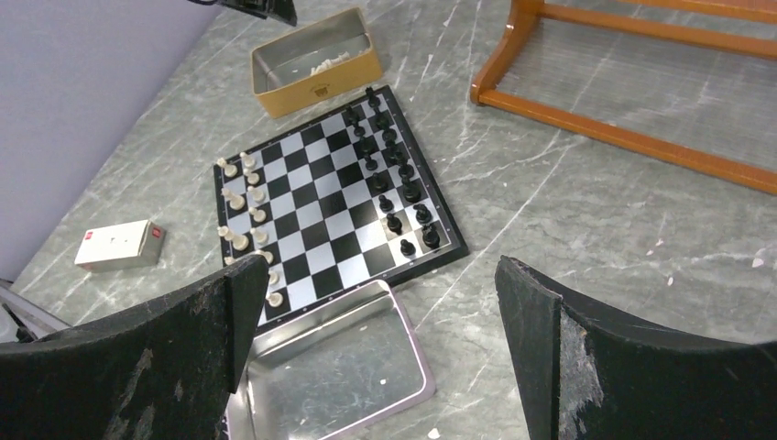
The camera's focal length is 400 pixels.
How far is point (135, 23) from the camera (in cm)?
69.9
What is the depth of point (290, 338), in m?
0.428
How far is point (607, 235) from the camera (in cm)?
40.6
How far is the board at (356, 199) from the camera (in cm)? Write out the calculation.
Real size ~ 27.6 cm
Edge pixels: (225, 261), (428, 166)
Apparent size = sqrt((428 - 225)**2 + (261 - 166)**2) = 224 px
Depth = focal length * real size / apparent size = 400 * 27.6 / 224 = 49.3 cm
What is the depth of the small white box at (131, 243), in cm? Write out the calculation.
Real size ~ 11.7 cm
Edge pixels: (77, 251), (162, 240)
Apparent size = sqrt((162 - 77)**2 + (251 - 240)**2) = 86 px
Depth = focal length * real size / apparent size = 400 * 11.7 / 86 = 54.4 cm
